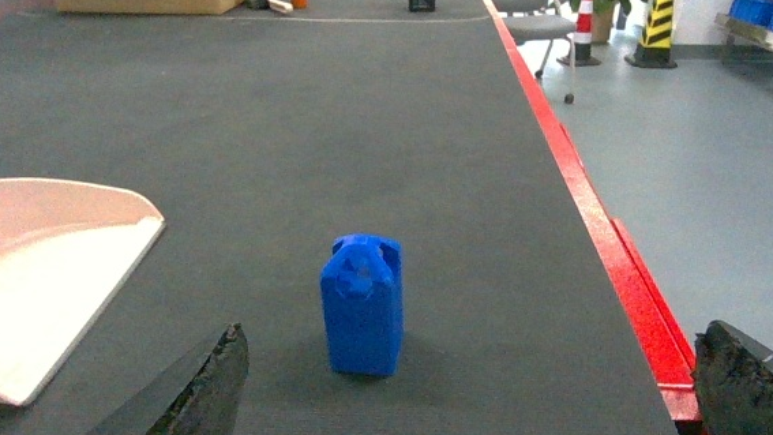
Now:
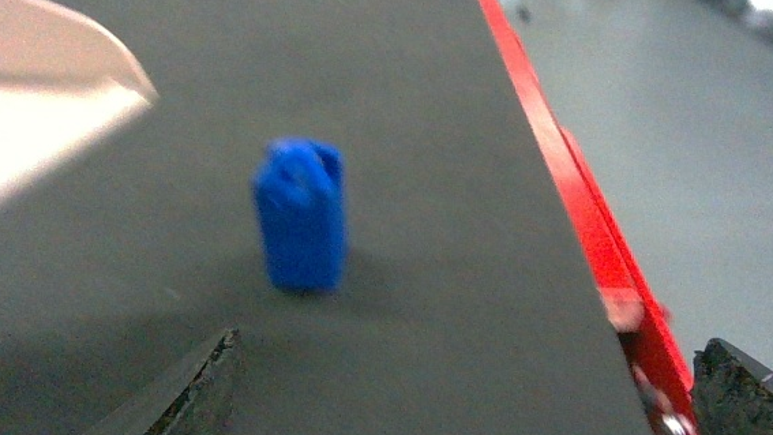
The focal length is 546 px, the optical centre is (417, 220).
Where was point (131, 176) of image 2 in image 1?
[206, 265]
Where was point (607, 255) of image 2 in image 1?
[662, 345]
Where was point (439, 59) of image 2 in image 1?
[489, 151]
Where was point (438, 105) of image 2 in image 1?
[489, 196]
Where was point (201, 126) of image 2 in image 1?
[269, 217]
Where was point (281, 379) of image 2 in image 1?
out of view
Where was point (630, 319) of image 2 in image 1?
[690, 411]
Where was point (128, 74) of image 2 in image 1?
moved
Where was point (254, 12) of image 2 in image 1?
[317, 111]
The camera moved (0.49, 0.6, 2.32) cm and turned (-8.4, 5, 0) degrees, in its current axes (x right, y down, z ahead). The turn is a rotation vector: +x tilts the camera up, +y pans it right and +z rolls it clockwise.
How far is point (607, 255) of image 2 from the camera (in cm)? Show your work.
In image 1: (662, 345)
Lens distortion: small
With the camera's turn undone = (662, 345) rotated by (8.4, -5, 0) degrees = (602, 260)
Disparity in x = 602 − 607 = -5 px, too small to triangulate
Estimated depth ≈ 40.7 cm
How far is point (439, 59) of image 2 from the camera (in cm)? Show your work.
In image 1: (489, 151)
Lens distortion: small
With the camera's turn undone = (489, 151) rotated by (8.4, -5, 0) degrees = (442, 68)
Disparity in y = 68 − 59 = 9 px, too small to triangulate
Estimated depth ≈ 67.9 cm
